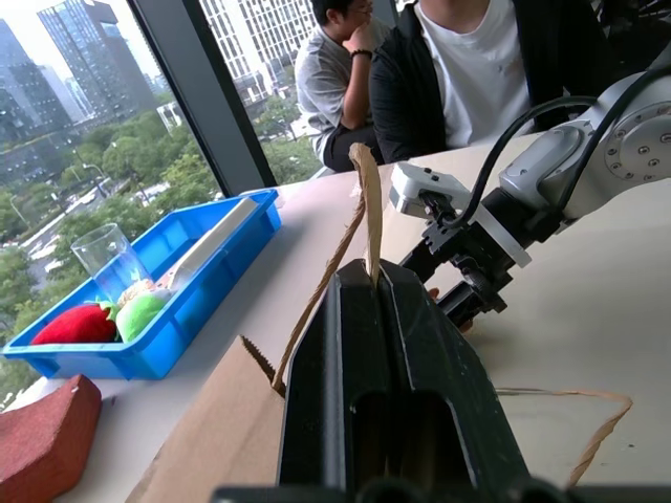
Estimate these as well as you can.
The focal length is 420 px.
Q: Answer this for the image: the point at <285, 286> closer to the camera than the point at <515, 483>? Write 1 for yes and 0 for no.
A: 0
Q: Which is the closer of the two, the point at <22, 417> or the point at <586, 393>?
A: the point at <586, 393>
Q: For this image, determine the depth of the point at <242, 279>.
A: about 537 millimetres
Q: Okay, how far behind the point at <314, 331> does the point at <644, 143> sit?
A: about 152 millimetres
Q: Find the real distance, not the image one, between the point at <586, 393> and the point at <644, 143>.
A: about 149 millimetres
